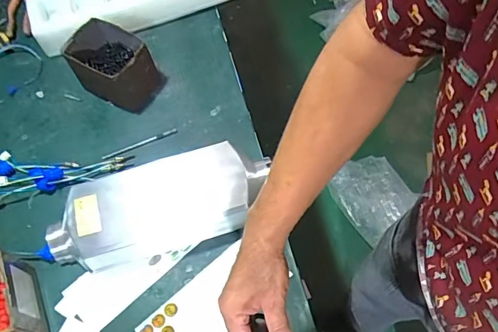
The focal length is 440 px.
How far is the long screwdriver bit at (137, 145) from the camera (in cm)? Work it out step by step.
Edge pixels: (103, 159), (177, 130)
Actual span ≈ 15.1 cm
Span in the image = sqrt((177 - 103)^2 + (159 - 130)^2) = 79 px
Depth = focal length * actual span / span in the image = 440 * 15.1 / 79 = 84.1 cm
